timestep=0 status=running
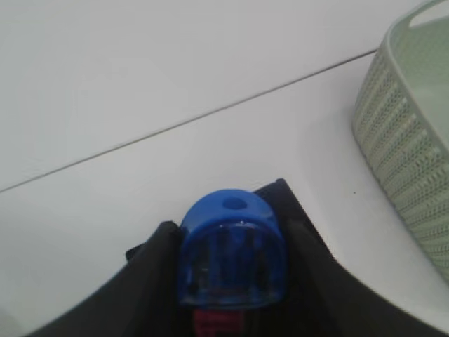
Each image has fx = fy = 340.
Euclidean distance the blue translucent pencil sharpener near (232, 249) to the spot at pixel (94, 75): 23.5 centimetres.
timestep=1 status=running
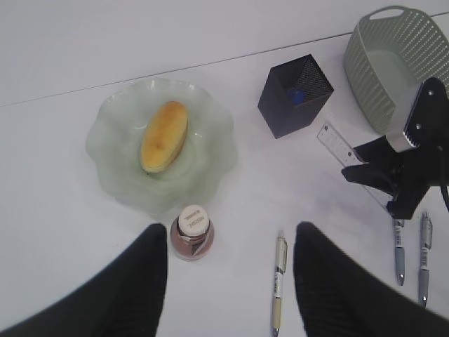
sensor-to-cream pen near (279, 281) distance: 49.5 centimetres.
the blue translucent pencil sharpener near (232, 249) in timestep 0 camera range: 9.6 centimetres.
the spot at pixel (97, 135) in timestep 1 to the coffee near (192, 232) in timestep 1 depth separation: 14.9 centimetres.
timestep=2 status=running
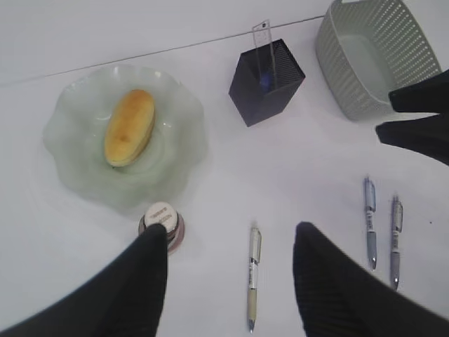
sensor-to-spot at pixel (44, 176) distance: 49.5 centimetres.
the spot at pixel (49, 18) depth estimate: 58.2 centimetres.
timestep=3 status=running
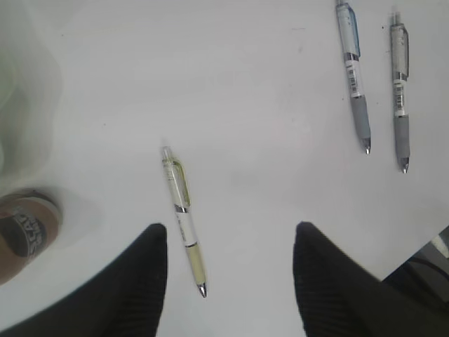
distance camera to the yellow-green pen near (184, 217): 31.9 centimetres.
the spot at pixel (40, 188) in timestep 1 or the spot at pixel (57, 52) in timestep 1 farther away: The spot at pixel (57, 52) in timestep 1.
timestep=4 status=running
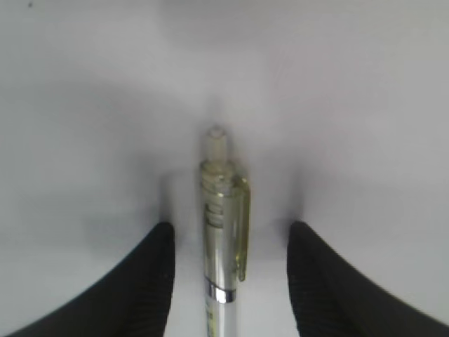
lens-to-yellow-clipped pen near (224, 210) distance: 10.6 centimetres.
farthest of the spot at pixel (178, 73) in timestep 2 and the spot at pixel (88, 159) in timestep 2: The spot at pixel (178, 73) in timestep 2.
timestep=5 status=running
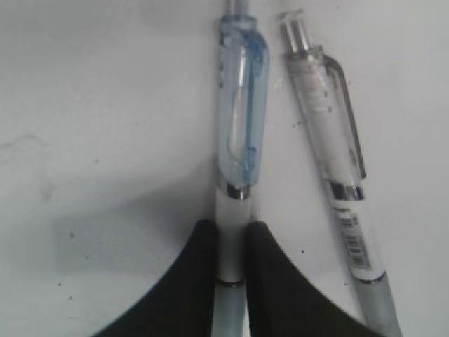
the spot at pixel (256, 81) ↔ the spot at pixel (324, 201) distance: 5.0 centimetres.
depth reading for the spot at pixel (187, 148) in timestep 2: 51.4 centimetres.
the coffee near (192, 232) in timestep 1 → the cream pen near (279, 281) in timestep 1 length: 20.3 centimetres.
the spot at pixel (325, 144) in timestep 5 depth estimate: 10.8 centimetres.
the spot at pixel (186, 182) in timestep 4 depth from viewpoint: 10.9 centimetres.
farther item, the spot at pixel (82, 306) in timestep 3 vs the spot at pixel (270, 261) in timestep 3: The spot at pixel (270, 261) in timestep 3.
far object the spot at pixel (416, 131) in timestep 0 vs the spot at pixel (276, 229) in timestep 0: The spot at pixel (416, 131) in timestep 0.
